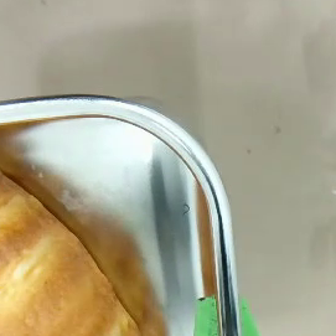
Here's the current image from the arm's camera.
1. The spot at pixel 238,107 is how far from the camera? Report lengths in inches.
roughly 12.6 inches
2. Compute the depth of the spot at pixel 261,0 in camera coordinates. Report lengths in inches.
roughly 11.6 inches
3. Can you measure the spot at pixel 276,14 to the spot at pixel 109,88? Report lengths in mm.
roughly 129 millimeters
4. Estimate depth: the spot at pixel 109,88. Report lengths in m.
roughly 0.324 meters
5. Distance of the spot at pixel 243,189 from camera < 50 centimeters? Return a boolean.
true
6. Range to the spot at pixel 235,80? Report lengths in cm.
roughly 31.4 centimeters
